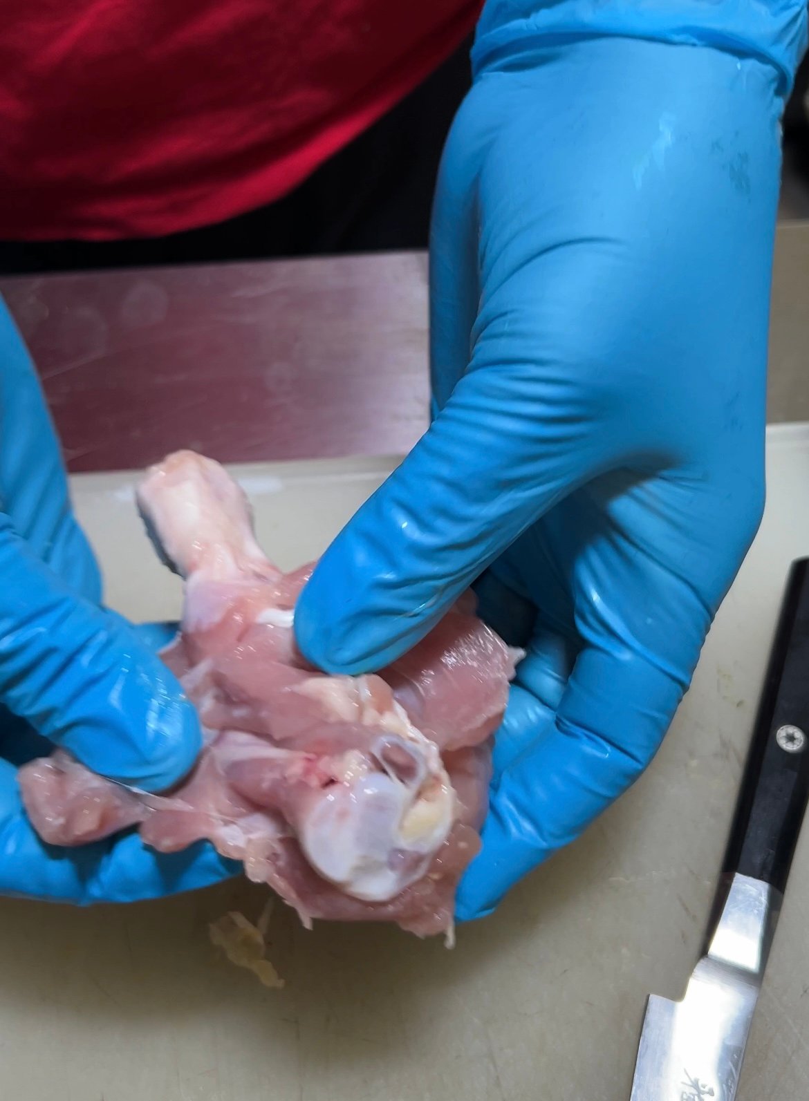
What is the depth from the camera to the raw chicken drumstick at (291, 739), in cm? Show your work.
Edges: (18, 769), (452, 908)
True size parallel to the image plane ≈ 10.3 cm
Size in pixels = √((452 - 18)² + (908 - 769)²) = 456 px
Focal length ≈ 1250 px
Distance = focal length × true size / size in pixels = 1250 × 10.3 / 456 = 28.2 cm
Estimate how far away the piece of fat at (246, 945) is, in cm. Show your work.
Edges: (209, 926), (284, 982)
True size parallel to the image plane ≈ 2.5 cm
Size in pixels = √((284 - 209)² + (982 - 926)²) = 94 px
Distance = focal length × true size / size in pixels = 1250 × 2.5 / 94 = 33.2 cm
